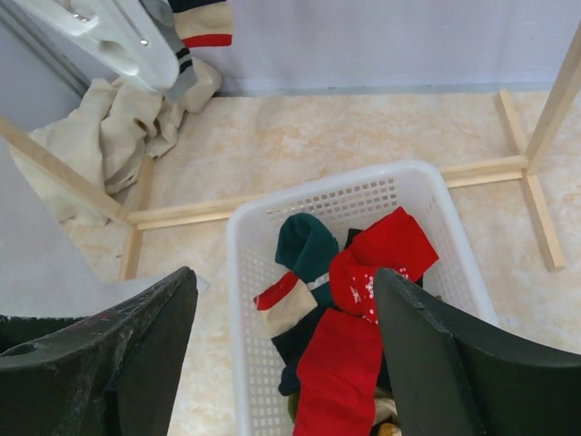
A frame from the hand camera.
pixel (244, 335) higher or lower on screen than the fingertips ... Lower.
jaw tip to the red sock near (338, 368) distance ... 276 mm.
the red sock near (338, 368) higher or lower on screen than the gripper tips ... Lower.
